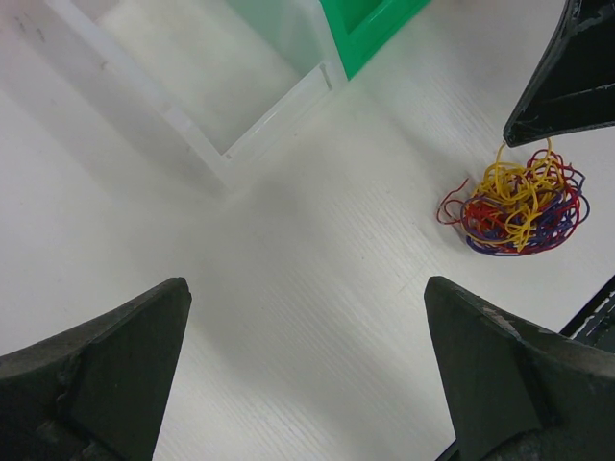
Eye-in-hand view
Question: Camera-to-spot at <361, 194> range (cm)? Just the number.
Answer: 33.2

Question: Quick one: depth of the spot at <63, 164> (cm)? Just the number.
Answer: 30.3

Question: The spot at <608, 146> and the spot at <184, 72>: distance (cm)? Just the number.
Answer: 37.0

